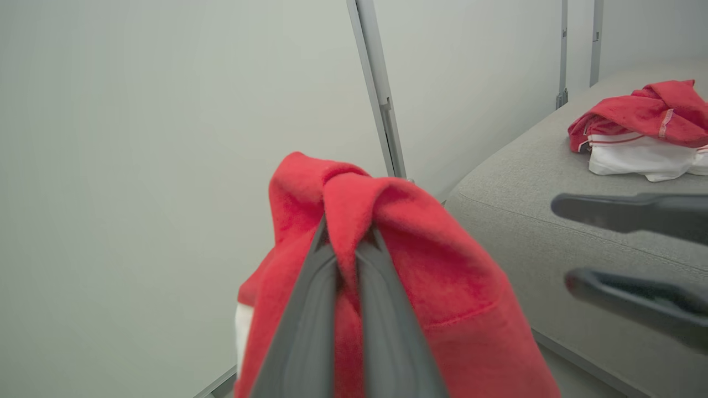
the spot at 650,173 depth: 36.4 centimetres
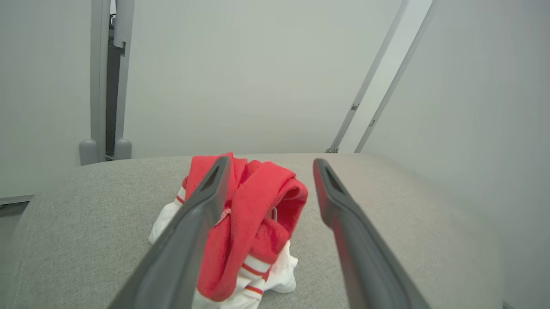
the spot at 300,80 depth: 84.6 centimetres
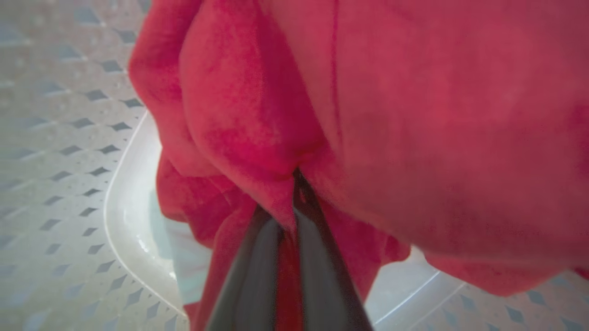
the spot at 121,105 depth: 10.5 centimetres
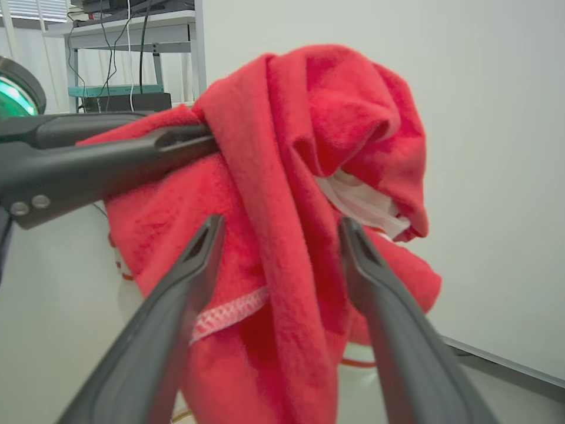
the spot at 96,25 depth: 100.6 centimetres
